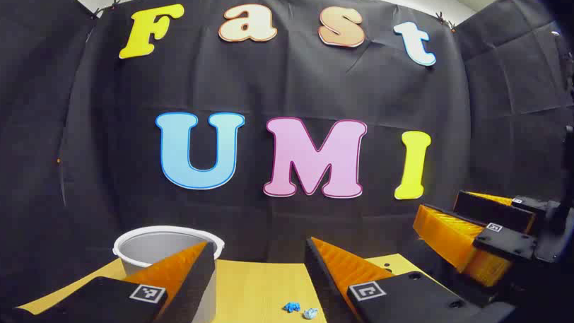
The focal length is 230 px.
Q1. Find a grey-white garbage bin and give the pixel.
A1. x=163, y=247

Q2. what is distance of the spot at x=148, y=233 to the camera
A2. Approx. 0.409 meters.

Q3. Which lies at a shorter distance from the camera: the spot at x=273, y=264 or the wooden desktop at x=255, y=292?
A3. The wooden desktop at x=255, y=292.

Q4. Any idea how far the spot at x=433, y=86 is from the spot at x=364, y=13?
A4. Approx. 0.413 meters.

